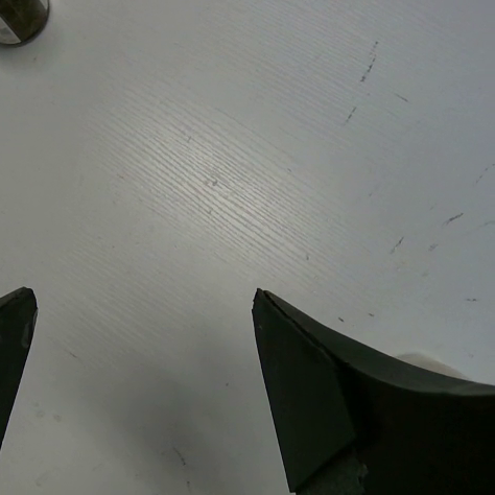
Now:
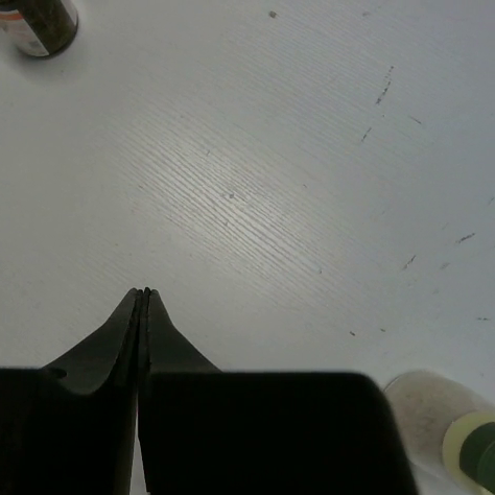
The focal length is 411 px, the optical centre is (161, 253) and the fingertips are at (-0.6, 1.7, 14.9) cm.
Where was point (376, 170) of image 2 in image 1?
[362, 151]
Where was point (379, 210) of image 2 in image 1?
[366, 192]
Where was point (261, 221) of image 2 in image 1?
[246, 208]
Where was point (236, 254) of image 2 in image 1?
[221, 242]
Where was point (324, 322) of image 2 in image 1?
[312, 308]
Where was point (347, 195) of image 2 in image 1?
[332, 178]
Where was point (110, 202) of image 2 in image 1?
[91, 194]
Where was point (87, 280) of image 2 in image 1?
[71, 275]
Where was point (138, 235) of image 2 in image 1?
[121, 227]
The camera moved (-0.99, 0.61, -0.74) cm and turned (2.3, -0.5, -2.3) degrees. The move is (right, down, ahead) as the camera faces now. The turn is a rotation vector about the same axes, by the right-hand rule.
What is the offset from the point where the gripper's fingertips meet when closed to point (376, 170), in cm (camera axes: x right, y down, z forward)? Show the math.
Same point in image 1: (362, 151)
Lens distortion: small
With the camera's turn undone = (362, 151) rotated by (-2.3, 0.5, 2.3) degrees = (368, 176)
Shift in x = 368 - 376 = -8 px, too small to triangulate
Depth ≈ 31.5 cm
Right of the camera ≈ 16.7 cm
Down from the camera ≈ -6.4 cm
From the fingertips = (right, down, depth) - fingertips = (16.7, -6.4, 31.5) - (-0.6, 1.7, 14.9) = (17.3, -8.1, 16.6) cm
Would the fingertips close on that exact spot? no
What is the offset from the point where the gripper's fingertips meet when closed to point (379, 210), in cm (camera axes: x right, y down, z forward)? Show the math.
Same point in image 1: (366, 192)
Lens distortion: small
With the camera's turn undone = (366, 192) rotated by (-2.3, 0.5, 2.3) degrees = (371, 217)
Shift in x = 371 - 379 = -8 px, too small to triangulate
Depth ≈ 31.2 cm
Right of the camera ≈ 16.8 cm
Down from the camera ≈ -3.3 cm
From the fingertips = (right, down, depth) - fingertips = (16.8, -3.3, 31.2) - (-0.6, 1.7, 14.9) = (17.4, -5.0, 16.3) cm
Would the fingertips close on that exact spot? no
